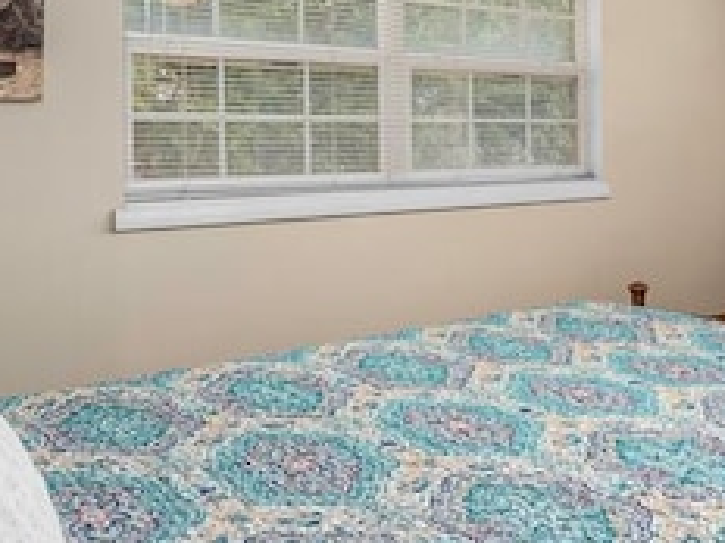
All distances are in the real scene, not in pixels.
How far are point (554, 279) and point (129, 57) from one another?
1.77 meters

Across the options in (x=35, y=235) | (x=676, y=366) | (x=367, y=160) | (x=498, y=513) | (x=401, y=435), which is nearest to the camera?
(x=498, y=513)

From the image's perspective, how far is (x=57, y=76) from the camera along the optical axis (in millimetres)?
2916

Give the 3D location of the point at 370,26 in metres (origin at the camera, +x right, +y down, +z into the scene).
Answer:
(0.03, -0.89, 3.52)

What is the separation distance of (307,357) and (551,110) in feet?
6.20

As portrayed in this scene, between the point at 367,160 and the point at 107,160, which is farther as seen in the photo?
the point at 367,160

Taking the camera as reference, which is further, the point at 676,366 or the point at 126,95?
the point at 126,95

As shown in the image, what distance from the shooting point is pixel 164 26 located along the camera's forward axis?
125 inches

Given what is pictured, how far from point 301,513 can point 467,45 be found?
2.54m

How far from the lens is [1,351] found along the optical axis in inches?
115

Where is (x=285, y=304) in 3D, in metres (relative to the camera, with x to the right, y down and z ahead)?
(-0.22, 0.10, 3.31)

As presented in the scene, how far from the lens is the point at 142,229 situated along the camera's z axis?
3.06 m

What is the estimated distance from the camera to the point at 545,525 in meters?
1.45

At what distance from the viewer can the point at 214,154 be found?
3.30 metres

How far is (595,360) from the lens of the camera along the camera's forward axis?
2390 millimetres

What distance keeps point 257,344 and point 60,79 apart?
3.21ft

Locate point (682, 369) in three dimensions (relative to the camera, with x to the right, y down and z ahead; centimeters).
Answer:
(76, 24, 222)

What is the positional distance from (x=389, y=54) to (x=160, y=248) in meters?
1.07

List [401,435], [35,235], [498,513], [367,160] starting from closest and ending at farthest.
[498,513]
[401,435]
[35,235]
[367,160]

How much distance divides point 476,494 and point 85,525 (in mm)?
560

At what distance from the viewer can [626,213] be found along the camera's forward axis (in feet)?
13.1

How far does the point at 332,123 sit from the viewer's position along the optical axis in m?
3.48

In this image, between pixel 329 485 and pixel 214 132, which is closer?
pixel 329 485
